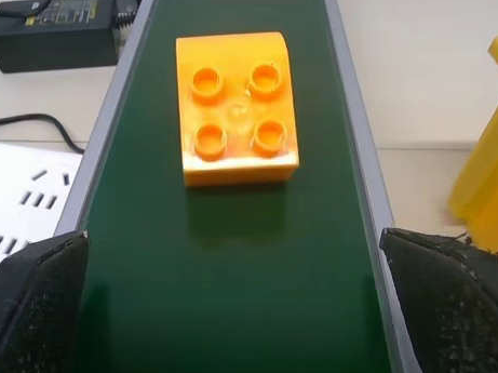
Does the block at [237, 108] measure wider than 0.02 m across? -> Yep.
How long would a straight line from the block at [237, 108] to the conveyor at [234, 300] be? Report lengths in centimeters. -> Around 5.1 cm.
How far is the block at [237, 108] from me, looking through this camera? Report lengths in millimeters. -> Around 116 mm.
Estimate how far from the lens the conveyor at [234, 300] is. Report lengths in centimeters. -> Around 10.5 cm.
